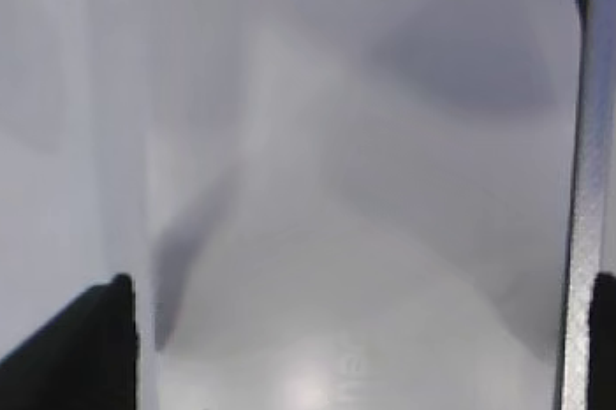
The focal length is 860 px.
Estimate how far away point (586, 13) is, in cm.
15.6
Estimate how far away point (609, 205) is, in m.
0.17
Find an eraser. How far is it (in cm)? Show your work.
Pixel: (361, 257)
Edge pixels: (154, 267), (562, 267)
Span in the image = 562 - 154 = 408 px
True span: about 6.3 cm
Distance from the camera = focal length * true span / span in the image = 860 * 6.3 / 408 = 13.3 cm
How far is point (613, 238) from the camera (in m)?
0.17
